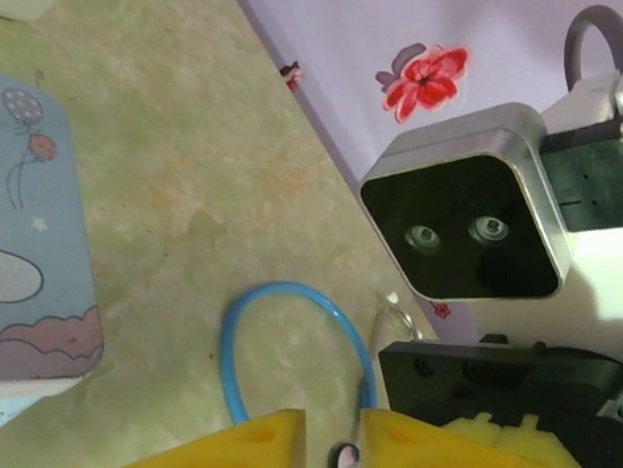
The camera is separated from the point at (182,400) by 11.5 in.
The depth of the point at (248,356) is 13.8 in.
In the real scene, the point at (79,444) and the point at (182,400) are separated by 2.6 in, point to point.
